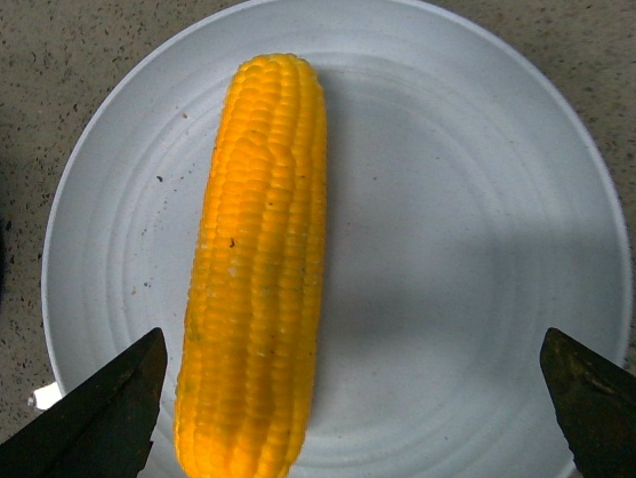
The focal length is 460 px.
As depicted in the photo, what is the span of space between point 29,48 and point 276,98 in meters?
0.162

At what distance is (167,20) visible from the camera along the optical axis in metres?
0.220

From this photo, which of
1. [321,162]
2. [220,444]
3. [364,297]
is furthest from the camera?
[364,297]

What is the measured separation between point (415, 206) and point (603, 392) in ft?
0.378

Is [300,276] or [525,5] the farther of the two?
[525,5]

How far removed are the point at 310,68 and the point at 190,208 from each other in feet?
0.269

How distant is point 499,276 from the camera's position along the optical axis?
0.593 feet

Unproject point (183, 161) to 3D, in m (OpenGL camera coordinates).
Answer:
(-0.061, 0.035, -0.205)

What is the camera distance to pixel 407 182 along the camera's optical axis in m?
0.191

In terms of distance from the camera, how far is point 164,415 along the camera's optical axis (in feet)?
0.638

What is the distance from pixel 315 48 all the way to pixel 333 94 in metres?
0.021

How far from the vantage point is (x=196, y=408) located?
15.0 cm

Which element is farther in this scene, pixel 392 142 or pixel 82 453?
pixel 392 142

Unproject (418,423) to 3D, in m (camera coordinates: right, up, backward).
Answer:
(0.040, -0.073, -0.181)

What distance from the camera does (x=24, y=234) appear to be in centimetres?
22.3

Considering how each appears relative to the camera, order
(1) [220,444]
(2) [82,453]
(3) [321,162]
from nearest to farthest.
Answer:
(2) [82,453] → (1) [220,444] → (3) [321,162]

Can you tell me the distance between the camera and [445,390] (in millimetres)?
181

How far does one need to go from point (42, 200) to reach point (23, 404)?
100mm

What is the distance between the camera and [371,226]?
0.627 ft

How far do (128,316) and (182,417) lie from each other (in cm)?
6.8

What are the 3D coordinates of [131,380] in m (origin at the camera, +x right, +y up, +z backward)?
(-0.034, -0.026, -0.083)

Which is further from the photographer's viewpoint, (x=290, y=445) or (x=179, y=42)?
(x=179, y=42)

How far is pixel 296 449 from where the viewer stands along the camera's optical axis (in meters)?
0.156
